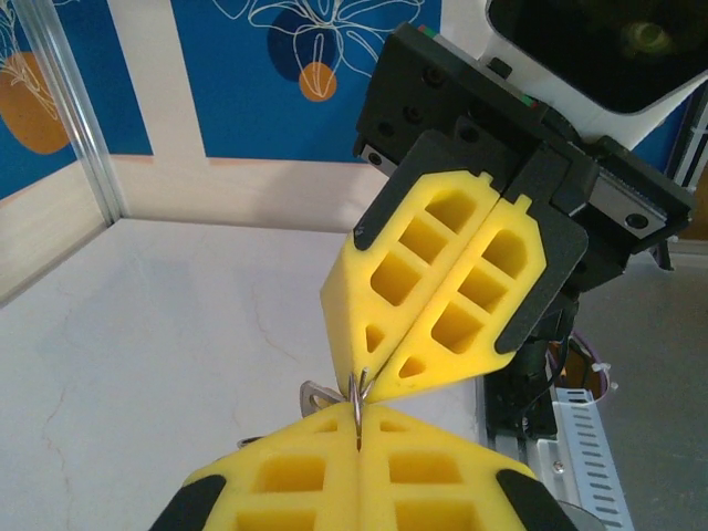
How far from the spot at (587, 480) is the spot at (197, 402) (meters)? That's roughly 0.42 m.
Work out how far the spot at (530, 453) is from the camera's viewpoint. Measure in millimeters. Approximately 431 mm.
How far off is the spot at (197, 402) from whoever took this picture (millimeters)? Roughly 503 mm from the viewpoint.
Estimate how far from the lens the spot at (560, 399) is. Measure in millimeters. Its depth is about 482 mm.
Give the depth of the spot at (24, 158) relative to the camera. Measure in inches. Depth: 29 in.
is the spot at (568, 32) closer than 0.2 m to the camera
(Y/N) Y
